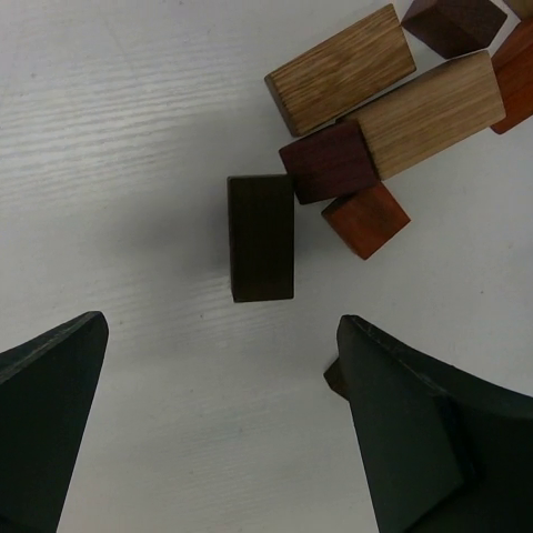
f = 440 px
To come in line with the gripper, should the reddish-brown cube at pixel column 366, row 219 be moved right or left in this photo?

left

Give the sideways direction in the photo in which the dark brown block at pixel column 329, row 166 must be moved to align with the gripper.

left

